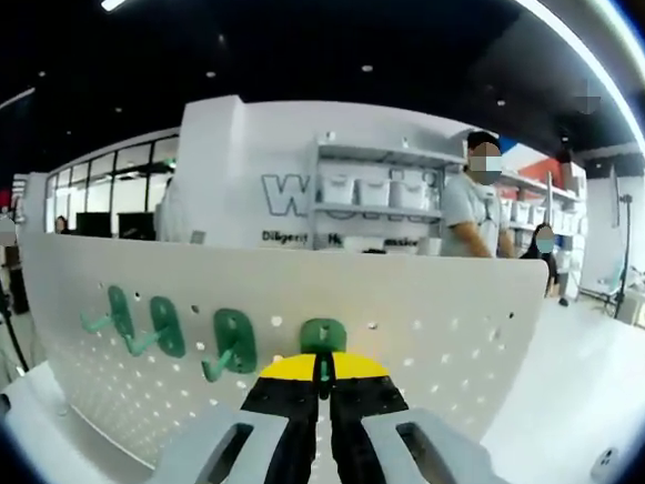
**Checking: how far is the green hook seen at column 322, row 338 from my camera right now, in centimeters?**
11.8 centimeters

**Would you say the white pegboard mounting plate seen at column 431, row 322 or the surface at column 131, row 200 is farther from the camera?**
the surface at column 131, row 200

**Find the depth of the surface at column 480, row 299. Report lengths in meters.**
0.117 meters

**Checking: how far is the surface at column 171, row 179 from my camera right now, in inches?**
85.7 inches

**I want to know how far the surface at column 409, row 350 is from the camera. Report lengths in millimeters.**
121 millimeters

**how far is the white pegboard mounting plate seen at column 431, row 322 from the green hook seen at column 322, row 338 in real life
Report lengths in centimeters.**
6.2 centimeters

